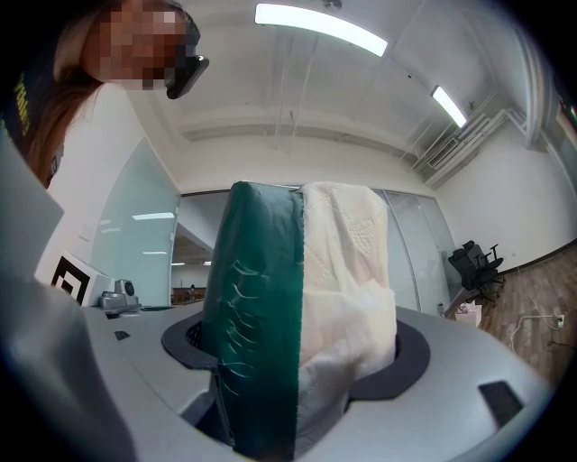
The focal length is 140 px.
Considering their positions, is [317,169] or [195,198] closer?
[195,198]

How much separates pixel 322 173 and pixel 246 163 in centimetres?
104.9

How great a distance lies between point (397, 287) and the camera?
1.379 m

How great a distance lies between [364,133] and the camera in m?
1.874

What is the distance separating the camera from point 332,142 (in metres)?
2.178

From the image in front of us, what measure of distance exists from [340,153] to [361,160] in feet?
1.397

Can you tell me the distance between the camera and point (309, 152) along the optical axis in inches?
76.45

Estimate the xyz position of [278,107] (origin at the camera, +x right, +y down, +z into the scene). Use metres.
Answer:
(-0.151, -1.666, 1.467)

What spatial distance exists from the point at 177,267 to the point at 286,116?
6779 millimetres

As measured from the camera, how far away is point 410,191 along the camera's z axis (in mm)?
2111

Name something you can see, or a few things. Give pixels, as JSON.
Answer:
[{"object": "packet", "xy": [297, 308]}]

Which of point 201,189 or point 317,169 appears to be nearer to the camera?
point 201,189

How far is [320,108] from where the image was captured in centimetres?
160.1

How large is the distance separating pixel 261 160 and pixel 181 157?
120.7 centimetres

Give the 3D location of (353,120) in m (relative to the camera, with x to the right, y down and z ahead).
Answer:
(1.069, -1.833, 1.764)

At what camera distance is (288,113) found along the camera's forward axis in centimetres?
156.9

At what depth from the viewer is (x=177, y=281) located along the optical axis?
15.456ft

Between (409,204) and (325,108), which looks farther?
(409,204)
